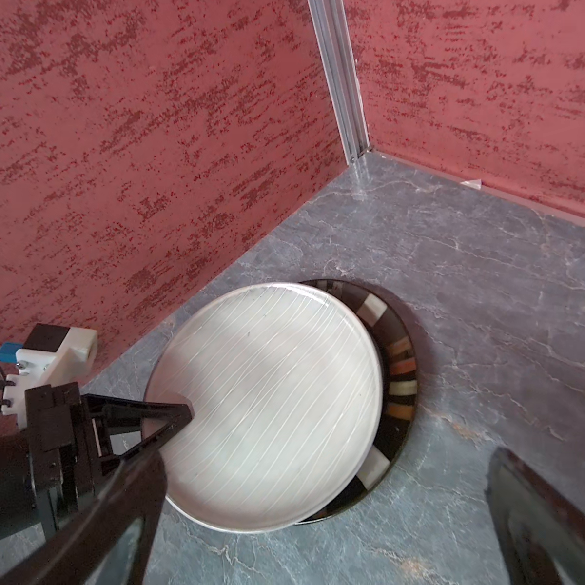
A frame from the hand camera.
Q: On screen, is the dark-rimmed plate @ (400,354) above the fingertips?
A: Yes.
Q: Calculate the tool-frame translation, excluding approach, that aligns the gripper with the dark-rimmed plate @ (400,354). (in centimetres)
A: It's 7.7 cm right and 10.5 cm down in the gripper's frame.
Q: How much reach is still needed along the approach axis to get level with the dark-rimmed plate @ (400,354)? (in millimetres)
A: Still 184 mm.
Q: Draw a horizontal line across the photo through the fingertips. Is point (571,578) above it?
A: No.
